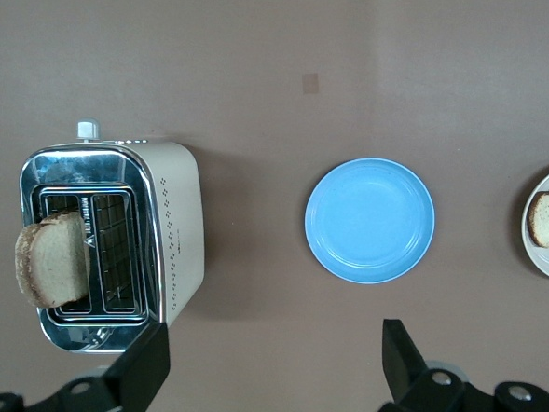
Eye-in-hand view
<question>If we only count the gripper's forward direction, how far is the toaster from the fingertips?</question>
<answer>23 centimetres forward.</answer>
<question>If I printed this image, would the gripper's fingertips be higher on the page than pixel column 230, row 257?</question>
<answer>No.</answer>
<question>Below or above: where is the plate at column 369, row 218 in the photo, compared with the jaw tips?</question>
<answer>The plate at column 369, row 218 appears above the jaw tips in the photo.</answer>
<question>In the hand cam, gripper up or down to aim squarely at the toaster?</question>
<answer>Needs to go up.</answer>
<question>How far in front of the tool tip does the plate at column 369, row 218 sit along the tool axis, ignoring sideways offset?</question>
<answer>40 centimetres along the approach axis.</answer>
